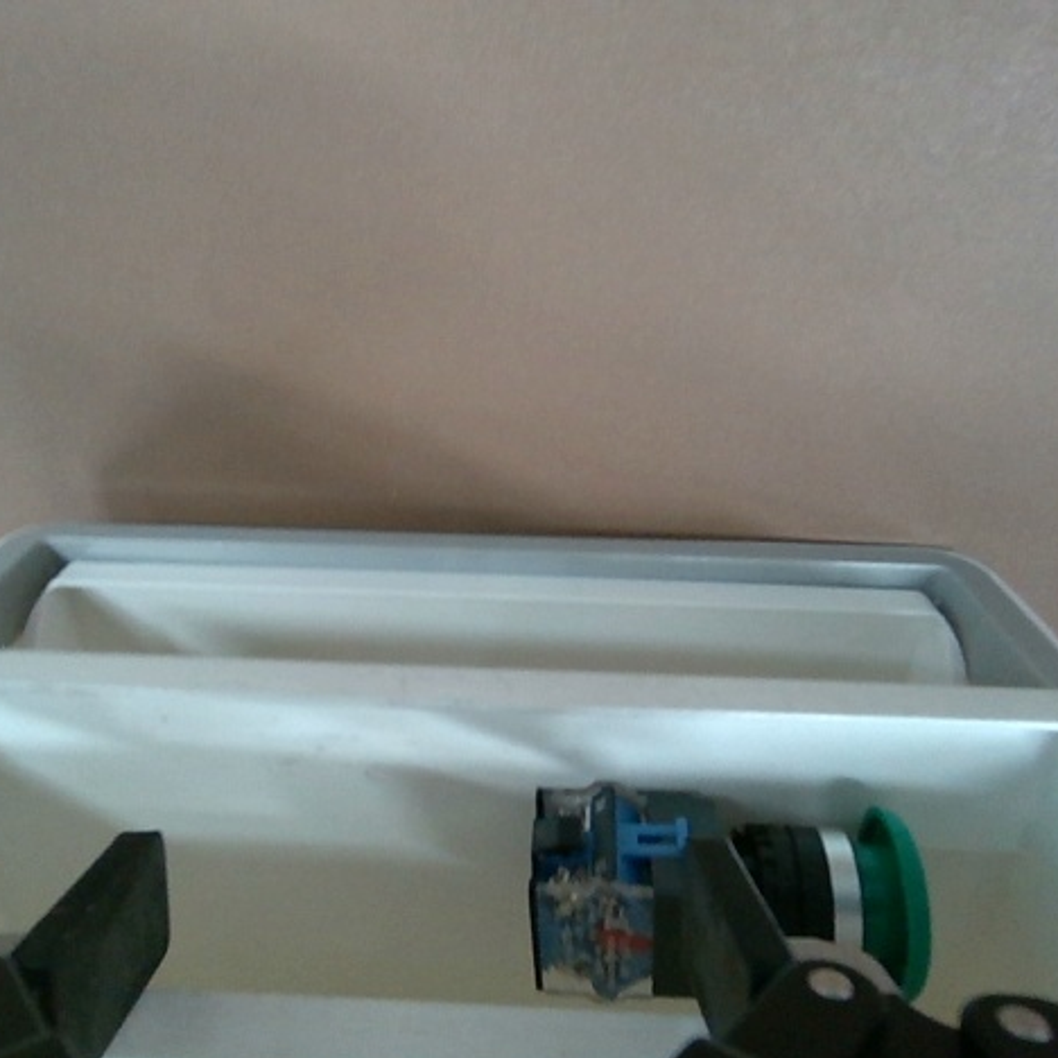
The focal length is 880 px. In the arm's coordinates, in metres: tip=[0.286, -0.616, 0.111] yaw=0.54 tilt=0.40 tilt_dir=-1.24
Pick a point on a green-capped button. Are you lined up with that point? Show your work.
Green-capped button: at (814, 894)
Where the gripper would land: (426, 883)
Gap right in the picture ~ 0.075 m
Gap up in the picture ~ -0.010 m
Picture right, in the arm's axes = (cos(yaw), sin(yaw)) = (cos(0.54), sin(0.54)) = (0.858, 0.514)
Picture up, in the arm's axes = (-sin(yaw), cos(yaw)) = (-0.514, 0.858)
Move = gap right * picture right + gap up * picture up = 0.075 * (0.858, 0.514) + (-0.010) * (-0.514, 0.858) = (0.069, 0.030) m
Target = tip + move = (0.286, -0.616) + (0.069, 0.030) = (0.355, -0.586) m
Length of the move = sqrt(0.069**2 + 0.030**2) = 0.075 m
Lined up (within 0.02 m)? 0.075 >= 0.02, so no
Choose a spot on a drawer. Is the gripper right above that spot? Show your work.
Drawer: at (430, 724)
Where the gripper would land: (426, 883)
Gap right in the picture ~ -0.002 m
Gap up in the picture ~ 0.016 m
Picture right, in the arm's axes = (cos(yaw), sin(yaw)) = (cos(0.54), sin(0.54)) = (0.858, 0.514)
Picture up, in the arm's axes = (-sin(yaw), cos(yaw)) = (-0.514, 0.858)
Move = gap right * picture right + gap up * picture up = -0.002 * (0.858, 0.514) + 0.016 * (-0.514, 0.858) = (-0.010, 0.013) m
Target = tip + move = (0.286, -0.616) + (-0.010, 0.013) = (0.276, -0.603) m
Length of the move = sqrt((-0.010)**2 + 0.013**2) = 0.016 m
Lined up (within 0.02 m)? 0.016 < 0.02, so yes
